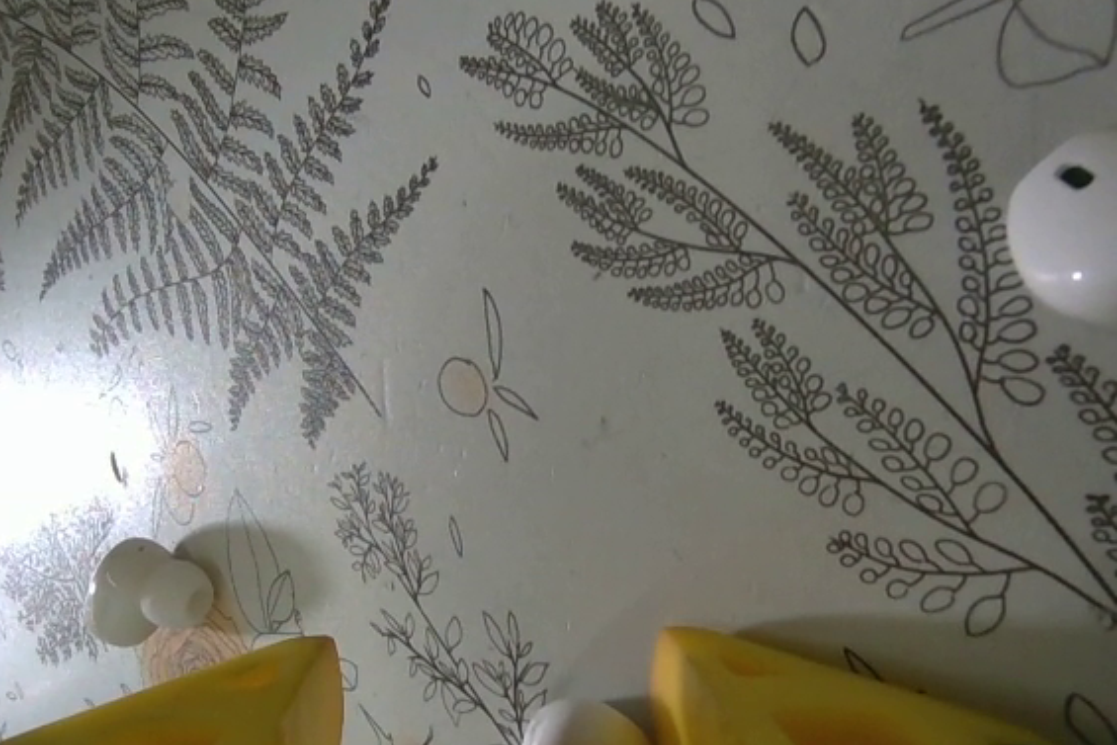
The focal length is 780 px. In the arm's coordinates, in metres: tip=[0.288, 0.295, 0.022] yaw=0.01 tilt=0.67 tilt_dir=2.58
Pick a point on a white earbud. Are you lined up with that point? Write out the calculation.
White earbud: pixel (1062, 214)
Where the gripper would land if lowered vertically: (547, 635)
Gap right in the image ≈ 0.052 m
Gap up in the image ≈ 0.049 m
Image right, in the arm's axes = (cos(yaw), sin(yaw)) = (cos(0.01), sin(0.01)) = (1.000, 0.010)
Image up, in the arm's axes = (-sin(yaw), cos(yaw)) = (-0.010, 1.000)
Move = gap right · image right + gap up · image up = 0.052 · (1.000, 0.010) + 0.049 · (-0.010, 1.000) = (0.052, 0.050) m
New position = tip + move = (0.288, 0.295) + (0.052, 0.050) = (0.340, 0.345) m
Length of the move = √(0.052² + 0.050²) = 0.072 m
Lined up (within 0.02 m)? 0.072 ≥ 0.02, so no
